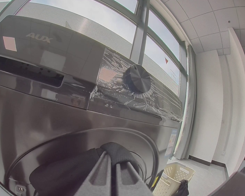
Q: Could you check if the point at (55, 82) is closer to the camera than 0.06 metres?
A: no
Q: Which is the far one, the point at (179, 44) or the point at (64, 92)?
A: the point at (179, 44)
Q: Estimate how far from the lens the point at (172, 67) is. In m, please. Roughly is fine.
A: about 1.74 metres
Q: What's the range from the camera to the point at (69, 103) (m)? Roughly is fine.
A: about 0.11 metres
